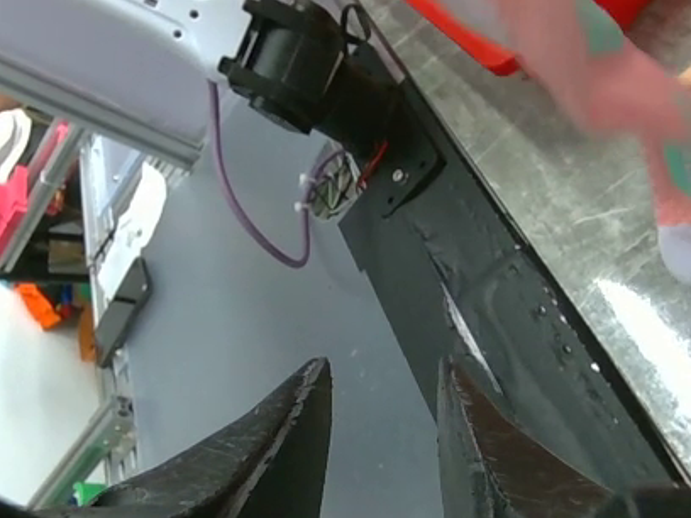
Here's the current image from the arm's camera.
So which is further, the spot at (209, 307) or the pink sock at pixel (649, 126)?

The spot at (209, 307)

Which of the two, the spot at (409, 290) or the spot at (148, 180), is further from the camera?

The spot at (148, 180)

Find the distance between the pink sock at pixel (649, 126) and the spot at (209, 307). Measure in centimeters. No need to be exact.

56 cm

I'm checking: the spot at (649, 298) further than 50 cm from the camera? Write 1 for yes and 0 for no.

0

